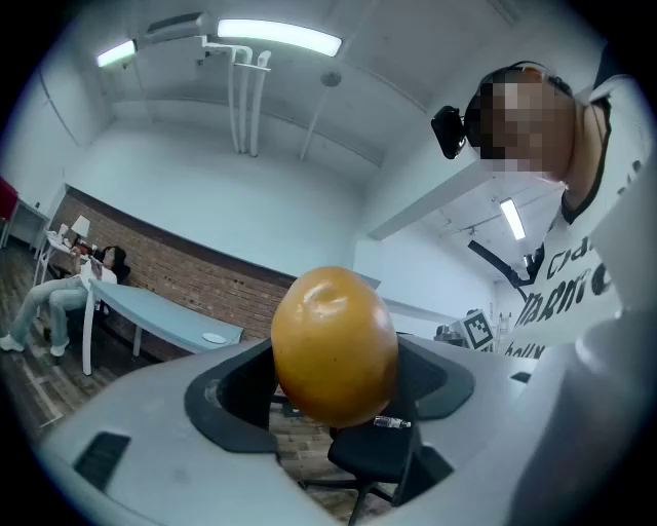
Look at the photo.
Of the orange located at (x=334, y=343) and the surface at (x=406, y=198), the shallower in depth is the orange located at (x=334, y=343).
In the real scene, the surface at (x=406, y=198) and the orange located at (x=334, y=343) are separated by 1.56 m, point to point.
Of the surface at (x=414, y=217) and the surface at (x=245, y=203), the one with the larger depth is the surface at (x=245, y=203).
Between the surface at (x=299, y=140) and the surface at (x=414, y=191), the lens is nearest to the surface at (x=414, y=191).
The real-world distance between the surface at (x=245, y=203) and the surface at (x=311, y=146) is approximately 1.18 m.
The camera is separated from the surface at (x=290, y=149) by 1.91 m.
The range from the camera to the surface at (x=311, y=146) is 1.81 m.
